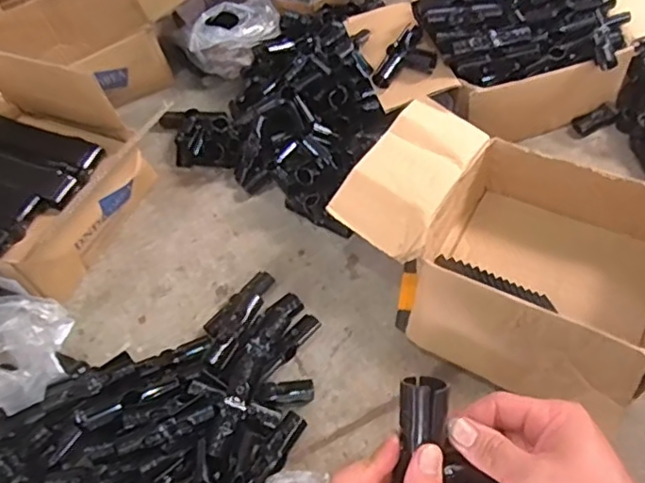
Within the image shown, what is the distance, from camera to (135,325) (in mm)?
962

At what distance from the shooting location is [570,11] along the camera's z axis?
1.016 metres

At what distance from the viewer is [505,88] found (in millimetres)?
1014

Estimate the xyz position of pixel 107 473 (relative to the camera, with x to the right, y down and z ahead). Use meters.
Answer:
(-0.283, 0.307, 0.796)

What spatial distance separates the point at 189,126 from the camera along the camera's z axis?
1184mm

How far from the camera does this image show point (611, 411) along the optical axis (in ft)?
2.481

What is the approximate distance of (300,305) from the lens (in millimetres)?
925

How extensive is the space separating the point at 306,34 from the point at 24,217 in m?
0.584

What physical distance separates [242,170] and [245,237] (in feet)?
0.450

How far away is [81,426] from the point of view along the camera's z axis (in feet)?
2.719

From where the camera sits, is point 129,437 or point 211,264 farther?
point 211,264

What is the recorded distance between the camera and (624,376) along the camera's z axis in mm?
715

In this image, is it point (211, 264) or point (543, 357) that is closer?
point (543, 357)

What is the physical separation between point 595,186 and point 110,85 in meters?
0.942

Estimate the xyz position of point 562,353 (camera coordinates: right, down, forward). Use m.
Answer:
(0.304, 0.142, 0.739)

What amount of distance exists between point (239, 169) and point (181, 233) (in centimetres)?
15.8

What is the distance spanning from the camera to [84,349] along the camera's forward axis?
3.099 ft

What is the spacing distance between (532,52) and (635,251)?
0.367 m

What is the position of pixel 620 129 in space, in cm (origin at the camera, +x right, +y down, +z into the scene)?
(54.4, -20.5, 107.0)

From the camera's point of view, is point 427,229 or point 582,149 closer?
point 427,229

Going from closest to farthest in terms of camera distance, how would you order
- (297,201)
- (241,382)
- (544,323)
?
(544,323) < (241,382) < (297,201)

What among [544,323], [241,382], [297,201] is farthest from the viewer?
[297,201]

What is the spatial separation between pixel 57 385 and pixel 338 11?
0.858m
